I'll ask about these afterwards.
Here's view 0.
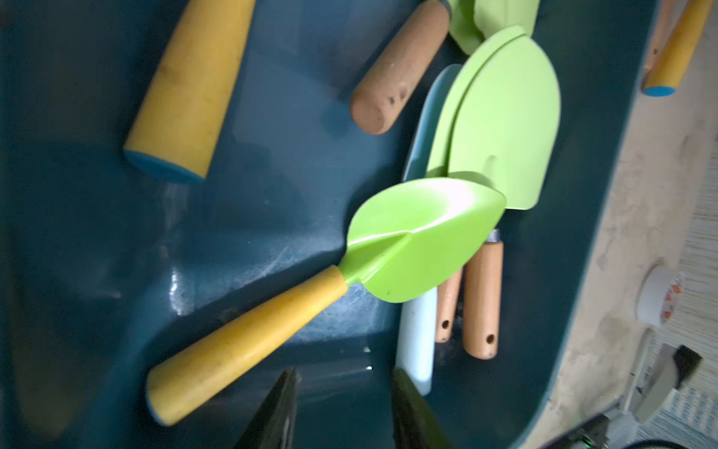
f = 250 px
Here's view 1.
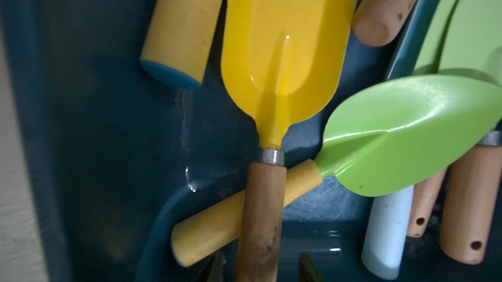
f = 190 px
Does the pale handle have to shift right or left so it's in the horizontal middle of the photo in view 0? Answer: Right.
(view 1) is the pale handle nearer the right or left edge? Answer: Right.
